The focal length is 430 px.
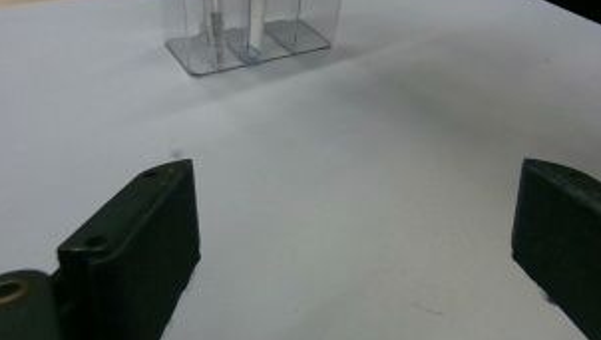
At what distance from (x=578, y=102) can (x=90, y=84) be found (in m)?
0.370

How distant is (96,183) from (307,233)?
0.110 meters

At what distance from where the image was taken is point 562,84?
0.362 meters

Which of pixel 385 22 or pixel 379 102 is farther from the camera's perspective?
pixel 385 22

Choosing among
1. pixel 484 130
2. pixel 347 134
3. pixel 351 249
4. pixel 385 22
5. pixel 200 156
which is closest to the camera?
pixel 351 249

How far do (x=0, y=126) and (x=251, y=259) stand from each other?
0.166m

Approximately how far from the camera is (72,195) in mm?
217

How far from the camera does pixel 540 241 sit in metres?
0.089

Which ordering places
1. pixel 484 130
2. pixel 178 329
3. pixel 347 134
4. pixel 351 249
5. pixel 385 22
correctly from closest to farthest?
pixel 178 329
pixel 351 249
pixel 347 134
pixel 484 130
pixel 385 22

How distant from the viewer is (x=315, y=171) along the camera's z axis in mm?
249

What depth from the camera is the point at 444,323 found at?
0.188 meters

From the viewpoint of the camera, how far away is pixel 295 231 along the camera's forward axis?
21.6 cm

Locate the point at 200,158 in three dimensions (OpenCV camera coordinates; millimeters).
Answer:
(-56, -7, 247)

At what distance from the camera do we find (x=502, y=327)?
18.9 cm

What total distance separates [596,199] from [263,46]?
10.88 inches

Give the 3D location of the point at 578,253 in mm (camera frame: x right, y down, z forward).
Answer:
(52, 16, 78)

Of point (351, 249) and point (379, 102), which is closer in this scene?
point (351, 249)

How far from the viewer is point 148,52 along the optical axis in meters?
0.323

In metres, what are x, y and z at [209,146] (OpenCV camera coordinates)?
(-0.052, -0.014, 0.255)

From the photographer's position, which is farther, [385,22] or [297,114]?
[385,22]

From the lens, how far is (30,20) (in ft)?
1.109

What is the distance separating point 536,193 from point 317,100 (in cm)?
22.3

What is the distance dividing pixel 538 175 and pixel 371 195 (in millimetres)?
154
